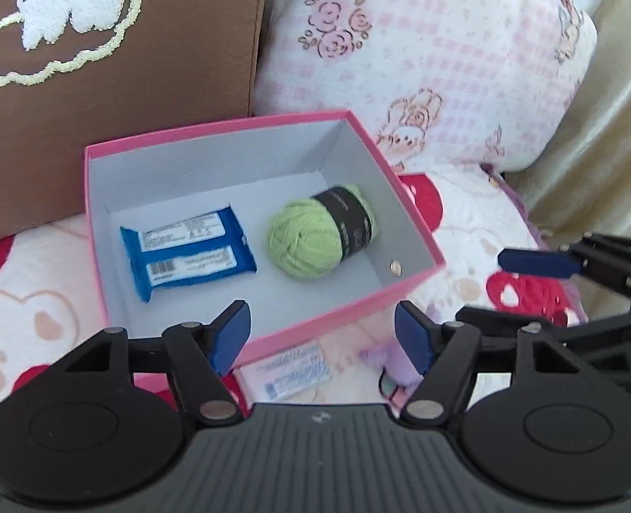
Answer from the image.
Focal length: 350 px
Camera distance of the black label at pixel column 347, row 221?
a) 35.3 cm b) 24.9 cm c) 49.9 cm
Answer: a) 35.3 cm
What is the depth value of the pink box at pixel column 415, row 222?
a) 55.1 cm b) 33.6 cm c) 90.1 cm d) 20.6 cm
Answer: b) 33.6 cm
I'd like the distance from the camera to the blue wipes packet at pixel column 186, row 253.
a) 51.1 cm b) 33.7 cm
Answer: b) 33.7 cm
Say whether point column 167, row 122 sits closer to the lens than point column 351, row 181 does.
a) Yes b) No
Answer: a) Yes
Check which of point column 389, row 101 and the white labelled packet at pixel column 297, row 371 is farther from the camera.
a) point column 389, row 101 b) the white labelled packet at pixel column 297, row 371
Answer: a) point column 389, row 101
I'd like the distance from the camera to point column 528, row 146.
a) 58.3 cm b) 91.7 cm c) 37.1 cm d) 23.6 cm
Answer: a) 58.3 cm
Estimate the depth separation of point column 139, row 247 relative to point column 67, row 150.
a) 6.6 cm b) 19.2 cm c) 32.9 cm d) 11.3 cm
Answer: a) 6.6 cm
